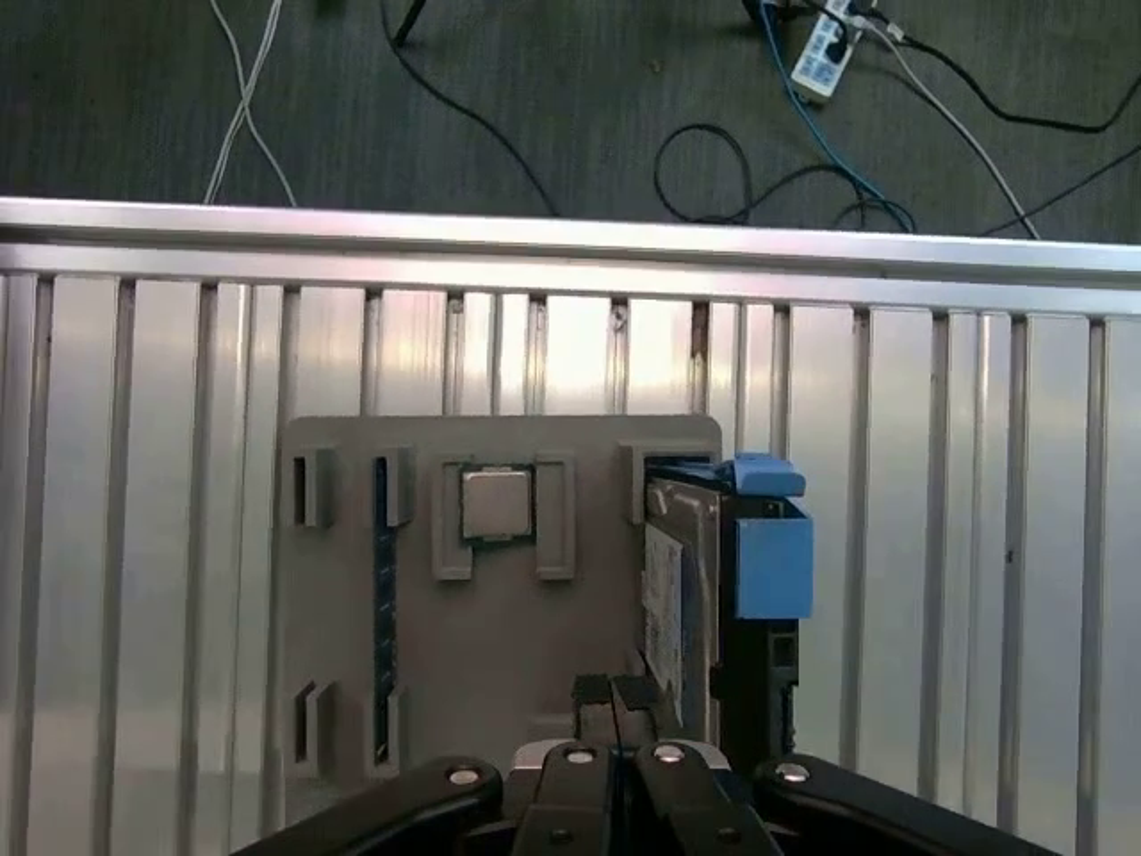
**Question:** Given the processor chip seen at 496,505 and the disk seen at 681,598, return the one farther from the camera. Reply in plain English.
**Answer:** Ranking the processor chip seen at 496,505 and the disk seen at 681,598 by depth, the farther comes out as the processor chip.

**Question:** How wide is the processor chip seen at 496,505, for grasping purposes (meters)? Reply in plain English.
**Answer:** The span of the processor chip seen at 496,505 from edge to edge is 0.031 meters.

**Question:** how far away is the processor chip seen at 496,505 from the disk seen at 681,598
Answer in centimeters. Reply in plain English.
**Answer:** A string stretched from the disk seen at 681,598 to the processor chip seen at 496,505 would measure 12.0 centimeters.

